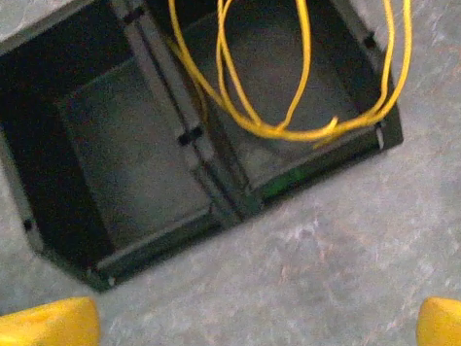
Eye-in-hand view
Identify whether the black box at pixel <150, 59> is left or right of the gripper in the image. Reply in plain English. Pretty sure it's left.
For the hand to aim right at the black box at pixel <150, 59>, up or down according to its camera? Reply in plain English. Go up.
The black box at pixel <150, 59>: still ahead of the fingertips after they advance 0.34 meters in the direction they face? No
